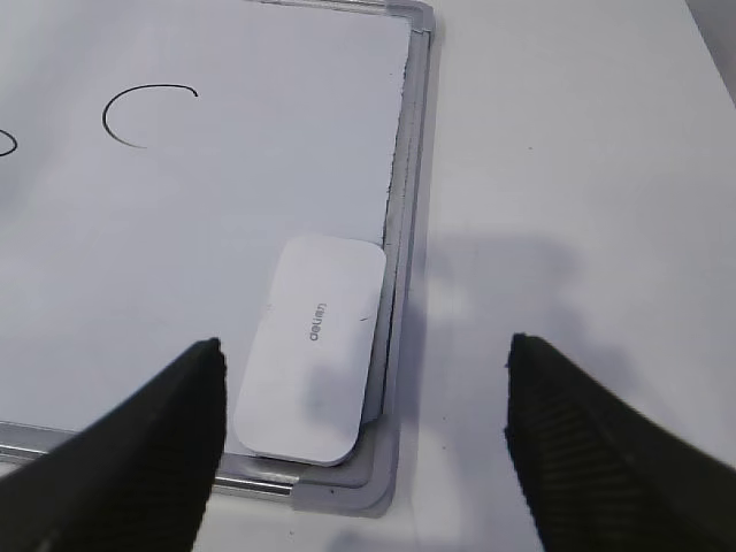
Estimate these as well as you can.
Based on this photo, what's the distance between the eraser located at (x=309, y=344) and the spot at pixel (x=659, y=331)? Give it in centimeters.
21.4 cm
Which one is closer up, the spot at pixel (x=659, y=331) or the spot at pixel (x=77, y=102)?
The spot at pixel (x=659, y=331)
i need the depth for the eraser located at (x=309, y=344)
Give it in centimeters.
28.7 cm
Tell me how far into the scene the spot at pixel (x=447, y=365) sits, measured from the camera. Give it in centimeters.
32.7 cm
